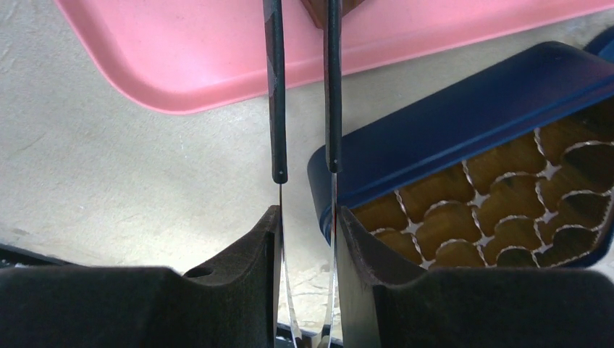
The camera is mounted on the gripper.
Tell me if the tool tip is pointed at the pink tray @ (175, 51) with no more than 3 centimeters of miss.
no
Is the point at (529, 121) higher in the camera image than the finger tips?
Yes.
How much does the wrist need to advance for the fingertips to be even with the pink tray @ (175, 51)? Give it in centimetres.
The pink tray @ (175, 51) is 6.8 centimeters ahead.
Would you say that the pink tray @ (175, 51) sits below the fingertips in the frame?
No.
